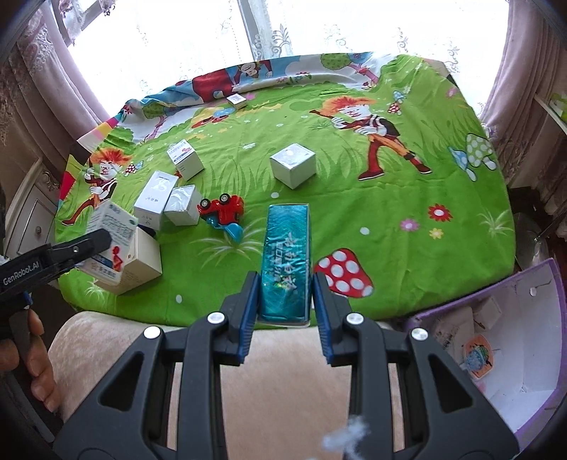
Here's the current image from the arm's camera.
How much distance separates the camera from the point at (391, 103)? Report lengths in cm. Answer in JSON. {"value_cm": 37}
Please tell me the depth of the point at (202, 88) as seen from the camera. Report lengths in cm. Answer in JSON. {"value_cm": 50}
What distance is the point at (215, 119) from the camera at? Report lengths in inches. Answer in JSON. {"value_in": 18}
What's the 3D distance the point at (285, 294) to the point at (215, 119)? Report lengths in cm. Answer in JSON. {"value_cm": 46}
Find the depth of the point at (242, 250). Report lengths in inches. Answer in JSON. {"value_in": 10}
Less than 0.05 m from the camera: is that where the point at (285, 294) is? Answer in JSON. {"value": false}
